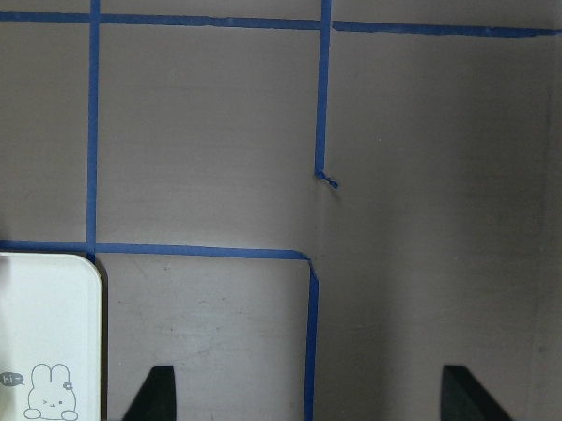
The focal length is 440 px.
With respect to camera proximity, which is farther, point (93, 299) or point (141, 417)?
point (93, 299)

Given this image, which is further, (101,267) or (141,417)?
(101,267)

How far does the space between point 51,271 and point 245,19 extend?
0.336 metres

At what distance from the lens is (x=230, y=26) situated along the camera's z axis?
0.455 meters

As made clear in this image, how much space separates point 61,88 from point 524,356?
22.40 inches

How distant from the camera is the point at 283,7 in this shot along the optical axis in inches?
17.88

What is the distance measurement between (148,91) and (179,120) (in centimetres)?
4.5

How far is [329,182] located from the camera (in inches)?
18.13

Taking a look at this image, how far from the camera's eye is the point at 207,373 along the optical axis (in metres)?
0.469

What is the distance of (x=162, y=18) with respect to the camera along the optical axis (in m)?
0.455

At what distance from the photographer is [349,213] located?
0.462m

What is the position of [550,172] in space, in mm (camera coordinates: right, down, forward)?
(282, -40, 458)

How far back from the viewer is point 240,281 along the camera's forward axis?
46.5 centimetres

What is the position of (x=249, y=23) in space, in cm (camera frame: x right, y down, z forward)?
(-3.3, -19.4, 45.4)

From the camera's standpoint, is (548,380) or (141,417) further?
(548,380)

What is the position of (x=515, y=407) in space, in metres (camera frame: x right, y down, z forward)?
(0.254, 0.213, 0.467)

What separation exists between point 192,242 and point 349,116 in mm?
212

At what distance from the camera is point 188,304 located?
1.530 ft

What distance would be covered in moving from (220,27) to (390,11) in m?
0.176

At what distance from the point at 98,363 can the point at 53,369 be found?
0.167 ft

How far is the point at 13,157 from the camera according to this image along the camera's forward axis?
0.462 metres
